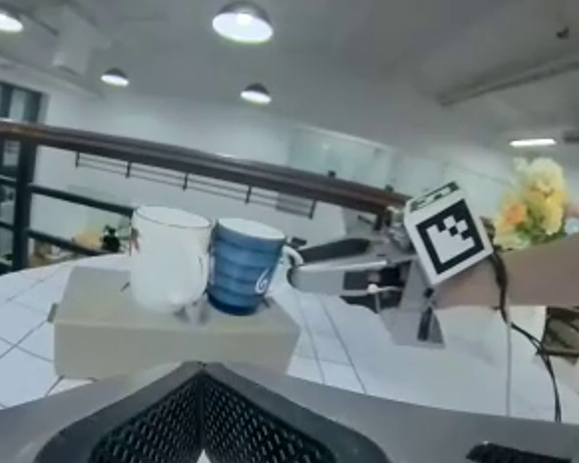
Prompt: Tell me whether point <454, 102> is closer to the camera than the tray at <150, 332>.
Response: no

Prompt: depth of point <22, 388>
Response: 0.17 metres

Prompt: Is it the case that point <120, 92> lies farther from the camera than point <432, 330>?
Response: yes

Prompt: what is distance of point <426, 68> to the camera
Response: 4.87 metres

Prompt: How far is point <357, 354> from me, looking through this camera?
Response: 0.43 metres

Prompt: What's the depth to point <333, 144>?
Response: 6.46 metres

